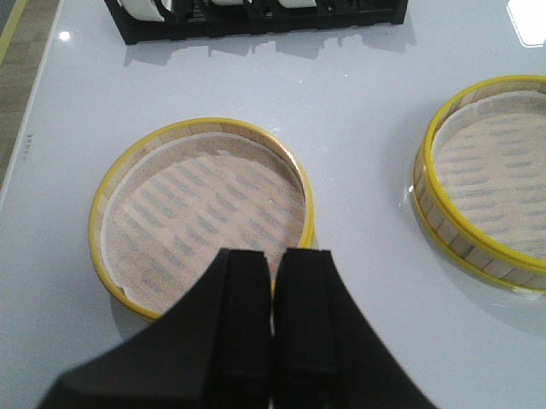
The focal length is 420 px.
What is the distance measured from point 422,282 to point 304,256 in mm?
341

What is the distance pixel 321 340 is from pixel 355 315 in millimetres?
12

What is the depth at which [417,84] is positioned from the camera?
53.6 centimetres

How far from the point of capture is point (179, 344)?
0.241 ft

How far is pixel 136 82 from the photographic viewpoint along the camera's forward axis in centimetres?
57.9

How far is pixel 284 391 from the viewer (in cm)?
7.4

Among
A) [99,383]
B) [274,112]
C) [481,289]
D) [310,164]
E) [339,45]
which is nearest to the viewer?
[99,383]

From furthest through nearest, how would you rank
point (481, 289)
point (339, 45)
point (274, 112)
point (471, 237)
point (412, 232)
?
point (339, 45), point (274, 112), point (412, 232), point (481, 289), point (471, 237)

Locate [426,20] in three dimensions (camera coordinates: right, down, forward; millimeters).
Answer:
(214, -232, 590)

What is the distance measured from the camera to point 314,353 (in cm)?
7.5

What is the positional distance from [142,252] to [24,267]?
0.138 m

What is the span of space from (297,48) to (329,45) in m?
0.045

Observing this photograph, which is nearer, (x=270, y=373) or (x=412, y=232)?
(x=270, y=373)

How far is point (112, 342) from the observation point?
0.415m

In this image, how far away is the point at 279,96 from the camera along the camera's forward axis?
54.7cm

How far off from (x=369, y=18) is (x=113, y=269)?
1.510 feet

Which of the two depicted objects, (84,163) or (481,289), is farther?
(84,163)

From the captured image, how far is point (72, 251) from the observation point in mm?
466

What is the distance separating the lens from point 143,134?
537 millimetres

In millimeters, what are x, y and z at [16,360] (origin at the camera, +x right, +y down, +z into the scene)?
(-250, 171, 409)

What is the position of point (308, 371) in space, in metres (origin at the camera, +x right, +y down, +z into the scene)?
(0.006, 0.032, 0.072)

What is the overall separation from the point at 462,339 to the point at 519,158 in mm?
194

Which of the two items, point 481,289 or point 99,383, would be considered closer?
point 99,383
